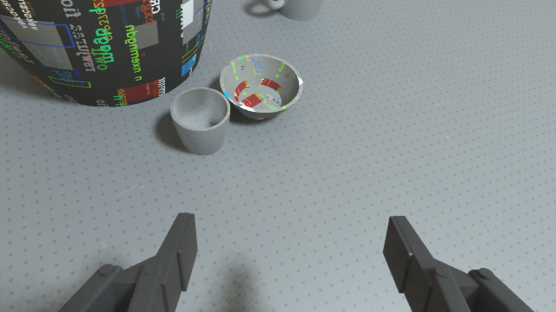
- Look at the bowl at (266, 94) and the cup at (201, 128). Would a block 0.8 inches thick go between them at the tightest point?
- no
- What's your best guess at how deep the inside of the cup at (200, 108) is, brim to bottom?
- 1.6 inches
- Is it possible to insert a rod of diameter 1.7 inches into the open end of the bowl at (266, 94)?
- yes
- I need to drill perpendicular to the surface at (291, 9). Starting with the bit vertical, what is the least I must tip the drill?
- 83°
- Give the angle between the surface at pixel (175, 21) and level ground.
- 80°
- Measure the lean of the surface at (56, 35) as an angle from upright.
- 8°
